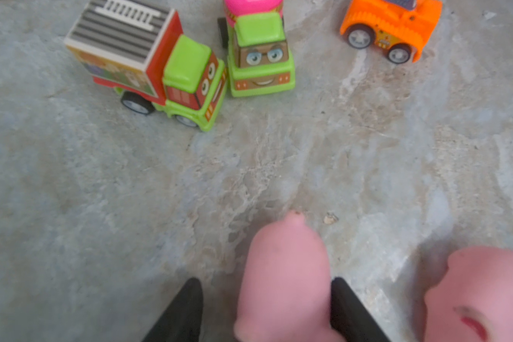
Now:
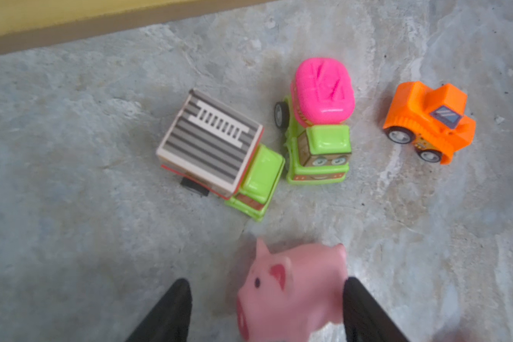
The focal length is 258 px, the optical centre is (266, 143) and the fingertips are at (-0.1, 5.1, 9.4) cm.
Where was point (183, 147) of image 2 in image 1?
[90, 35]
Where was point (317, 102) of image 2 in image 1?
out of view
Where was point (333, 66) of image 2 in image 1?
out of view
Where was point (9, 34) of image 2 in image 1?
out of view
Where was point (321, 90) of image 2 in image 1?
out of view
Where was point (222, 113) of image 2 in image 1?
[130, 2]
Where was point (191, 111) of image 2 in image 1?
[97, 3]
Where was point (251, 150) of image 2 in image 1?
[163, 32]
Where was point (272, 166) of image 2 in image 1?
[197, 55]
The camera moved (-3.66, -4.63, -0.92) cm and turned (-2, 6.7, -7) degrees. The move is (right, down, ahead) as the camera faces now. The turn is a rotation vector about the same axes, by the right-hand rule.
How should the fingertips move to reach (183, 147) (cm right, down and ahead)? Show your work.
Same point in image 1: (90, 35)
Lens distortion: small
Corrected for the turn = (90, 35) rotated by (2, -6.7, 7) degrees = (55, -11)
Parallax in y = -11 − 147 = -158 px
Pixels from centre = -11 − 143 = -154 px
Depth = (focal length × move down − pixels from centre × move ahead) / parallax = (258 × (-4.63) − (-154) × (-0.92)) / (-158) = (-1194.54 − 141.68) / (-158) = -1336.22 / (-158) = 8.5 cm
Right of the camera = (x − centre x) × depth / focal length = (183 − 266) × 8.5 / 258 = -2.7 cm
Down from the camera = (y − centre y) × depth / focal length = (147 − 143) × 8.5 / 258 = 0.1 cm
Offset = (right, down, depth) − fingertips = (-2.7, 0.1, 8.5) − (-0.1, 5.1, 9.4) = (-2.6, -5.0, -0.9) cm
Between the fingers? no
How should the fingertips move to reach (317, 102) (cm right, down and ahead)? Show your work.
Same point in image 1: out of view, so can't triangulate
Depth ≈ 10.6 cm
Right of the camera = (x − centre x) × depth / focal length = (317 − 266) × 10.6 / 258 = 2.1 cm
Down from the camera = (y − centre y) × depth / focal length = (102 − 143) × 10.6 / 258 = -1.7 cm
Offset = (right, down, depth) − fingertips = (2.1, -1.7, 10.6) − (-0.1, 5.1, 9.4) = (2.2, -6.8, 1.2) cm
Between the fingers? no
